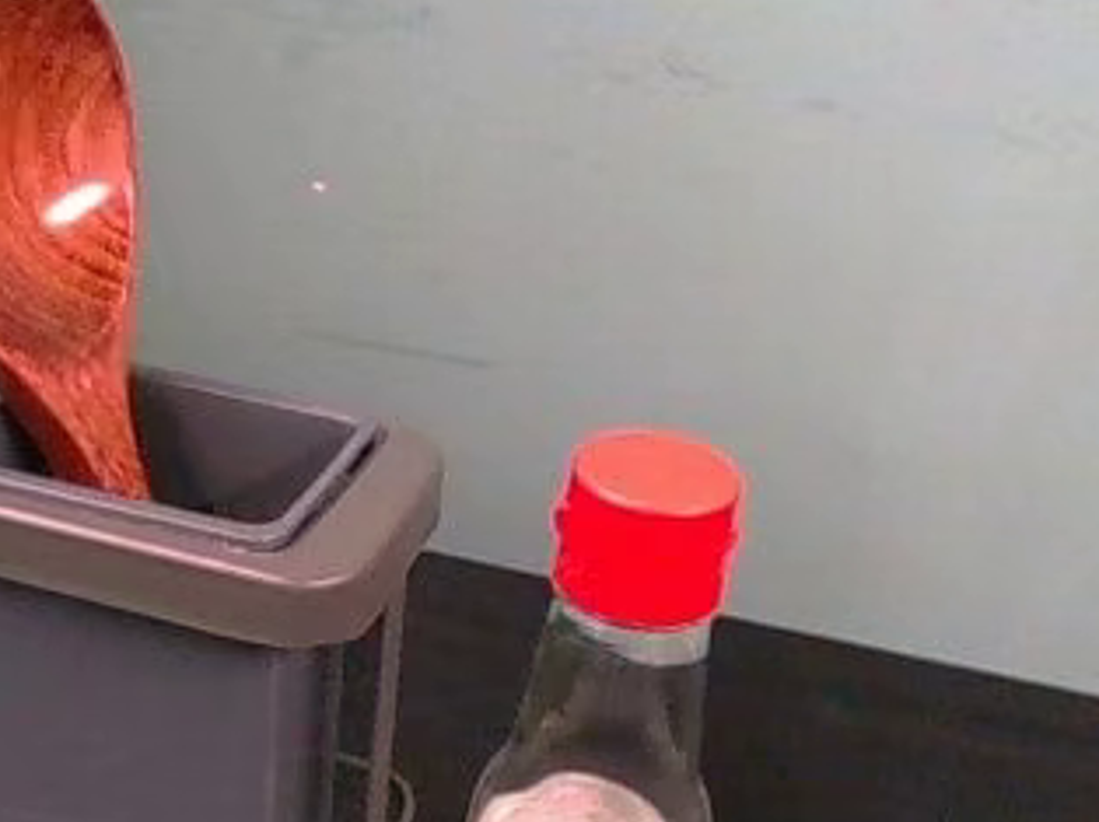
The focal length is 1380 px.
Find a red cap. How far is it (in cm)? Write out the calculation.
Position in the image: (645, 519)
Endpoints: (558, 512), (733, 547)
Size in pixels = sqrt((733 - 558)^2 + (547 - 512)^2) = 178 px
Physical size ≈ 2.9 cm
Depth = focal length * physical size / size in pixels = 1380 * 2.9 / 178 = 22.5 cm
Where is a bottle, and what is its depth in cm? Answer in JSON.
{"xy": [593, 816], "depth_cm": 24.3}
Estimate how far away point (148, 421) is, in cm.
25.4
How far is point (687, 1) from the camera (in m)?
0.69
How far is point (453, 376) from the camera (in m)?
0.82
